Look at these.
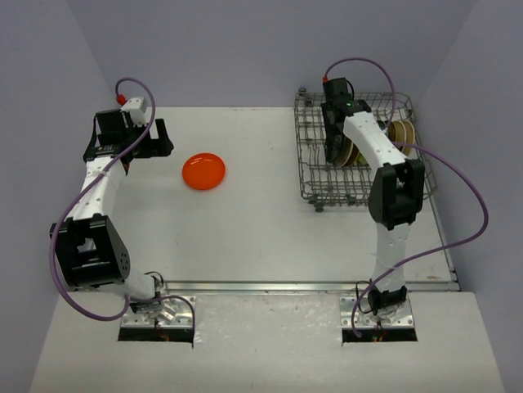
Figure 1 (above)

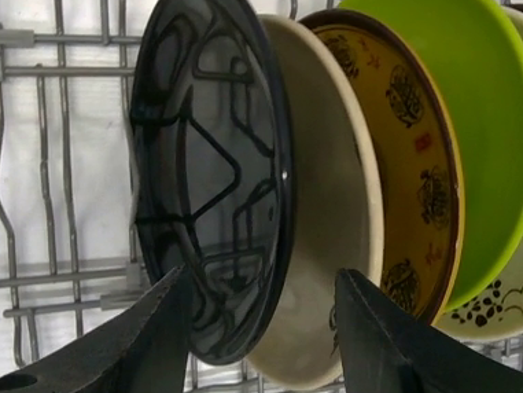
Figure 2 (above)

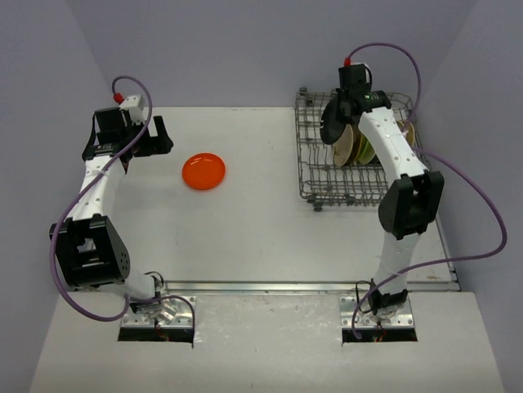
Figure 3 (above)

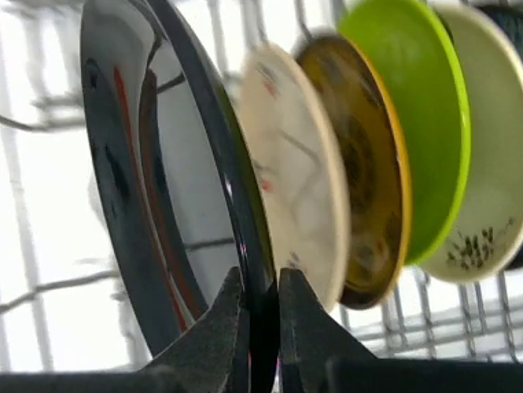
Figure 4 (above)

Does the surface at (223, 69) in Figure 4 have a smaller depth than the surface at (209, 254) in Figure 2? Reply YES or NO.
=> NO.
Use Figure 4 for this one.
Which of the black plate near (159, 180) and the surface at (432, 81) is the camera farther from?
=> The surface at (432, 81).
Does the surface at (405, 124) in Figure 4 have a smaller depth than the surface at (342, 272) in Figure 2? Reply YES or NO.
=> NO.
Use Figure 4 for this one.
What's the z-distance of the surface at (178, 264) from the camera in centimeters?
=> About 20.8 cm.
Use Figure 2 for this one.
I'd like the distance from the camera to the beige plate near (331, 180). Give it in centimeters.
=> About 18.8 cm.
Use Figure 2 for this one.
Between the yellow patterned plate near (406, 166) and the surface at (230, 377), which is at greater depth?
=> The surface at (230, 377).
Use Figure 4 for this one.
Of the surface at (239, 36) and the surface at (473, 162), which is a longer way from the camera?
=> The surface at (239, 36).
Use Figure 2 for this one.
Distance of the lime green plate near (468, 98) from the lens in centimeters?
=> About 19.8 cm.
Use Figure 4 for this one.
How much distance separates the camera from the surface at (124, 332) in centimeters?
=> About 35.8 cm.
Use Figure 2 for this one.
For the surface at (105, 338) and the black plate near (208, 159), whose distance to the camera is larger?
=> The black plate near (208, 159).
